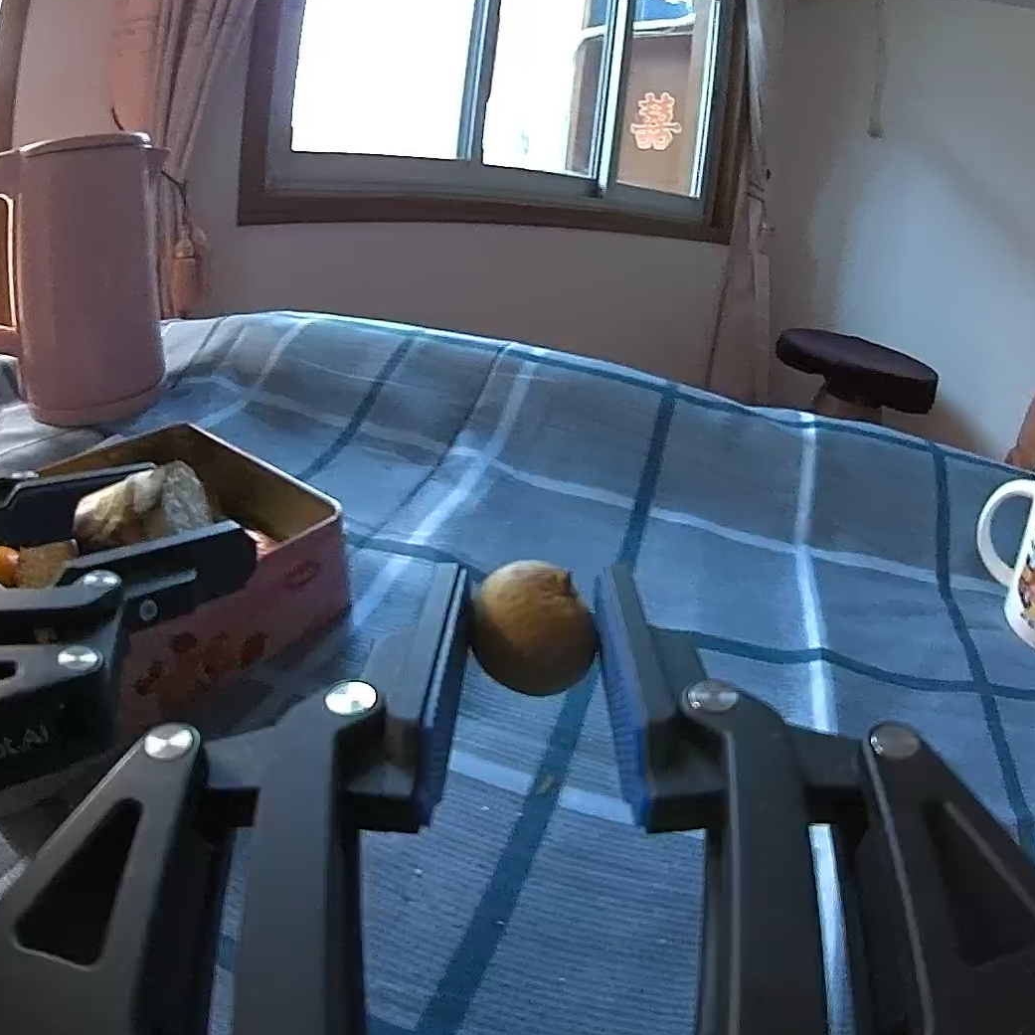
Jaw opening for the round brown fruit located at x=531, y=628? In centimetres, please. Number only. 2.3
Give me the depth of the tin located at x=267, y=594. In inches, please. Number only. 8.5
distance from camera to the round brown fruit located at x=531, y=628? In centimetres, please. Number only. 10.7
